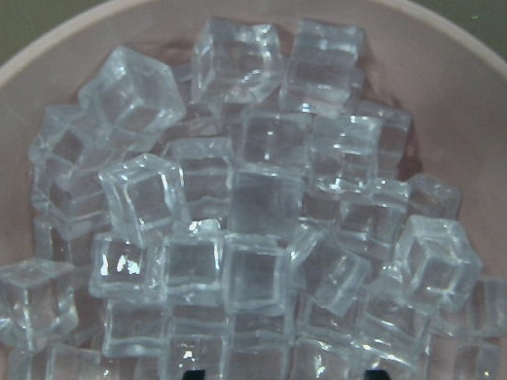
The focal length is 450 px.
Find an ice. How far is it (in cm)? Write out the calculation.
Location: (31, 292)
Edge pixels: (28, 260), (37, 350)
Span in pixels = sqrt((37 - 28)^2 + (350 - 260)^2) = 90 px
Actual span: about 2.9 cm
Distance from the camera = focal length * actual span / span in pixels = 450 * 2.9 / 90 = 14.5 cm
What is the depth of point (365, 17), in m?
0.128
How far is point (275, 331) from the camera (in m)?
0.159
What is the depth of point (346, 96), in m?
0.140
